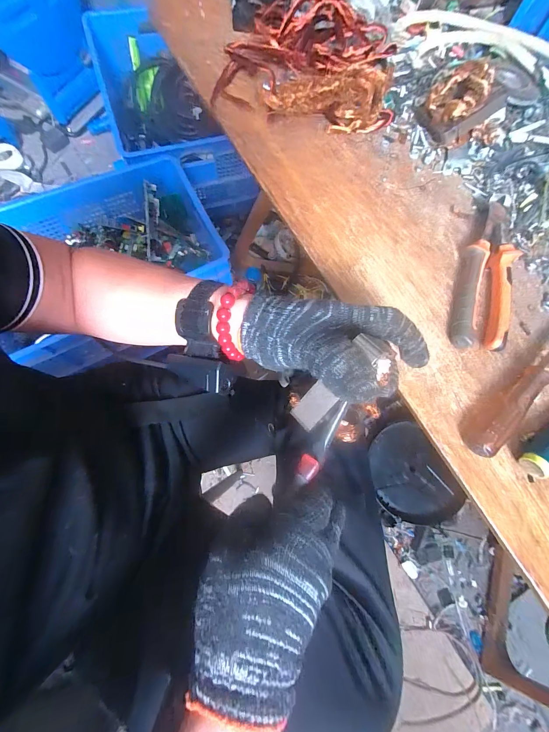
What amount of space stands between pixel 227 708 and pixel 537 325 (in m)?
0.443

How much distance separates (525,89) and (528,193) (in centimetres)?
14.6

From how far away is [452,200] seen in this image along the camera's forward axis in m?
0.375

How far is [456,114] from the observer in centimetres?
34.8

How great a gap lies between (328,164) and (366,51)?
0.525 feet

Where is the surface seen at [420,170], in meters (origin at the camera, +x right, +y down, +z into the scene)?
(0.196, -0.262, 0.385)

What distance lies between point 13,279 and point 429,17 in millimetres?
662

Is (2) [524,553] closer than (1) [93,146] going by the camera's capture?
Yes

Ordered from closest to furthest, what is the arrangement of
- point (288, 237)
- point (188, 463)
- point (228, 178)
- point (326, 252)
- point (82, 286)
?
point (82, 286) < point (326, 252) < point (188, 463) < point (228, 178) < point (288, 237)

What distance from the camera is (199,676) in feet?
0.510

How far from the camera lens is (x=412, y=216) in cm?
36.7

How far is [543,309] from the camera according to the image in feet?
1.125

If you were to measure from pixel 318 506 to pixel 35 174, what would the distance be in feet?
5.161

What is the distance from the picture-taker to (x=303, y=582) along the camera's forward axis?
17.5cm

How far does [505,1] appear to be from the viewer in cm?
44.7

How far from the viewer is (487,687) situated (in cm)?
85.3

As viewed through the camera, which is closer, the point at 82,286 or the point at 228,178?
the point at 82,286

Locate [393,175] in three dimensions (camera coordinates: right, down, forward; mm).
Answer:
(159, -254, 382)

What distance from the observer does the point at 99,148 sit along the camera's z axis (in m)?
1.193

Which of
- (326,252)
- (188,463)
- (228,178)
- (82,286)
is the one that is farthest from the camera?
(228,178)

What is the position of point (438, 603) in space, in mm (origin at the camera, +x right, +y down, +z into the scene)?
(518, 751, 907)

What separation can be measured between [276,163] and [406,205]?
178mm

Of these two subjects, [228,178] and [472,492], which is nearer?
[472,492]
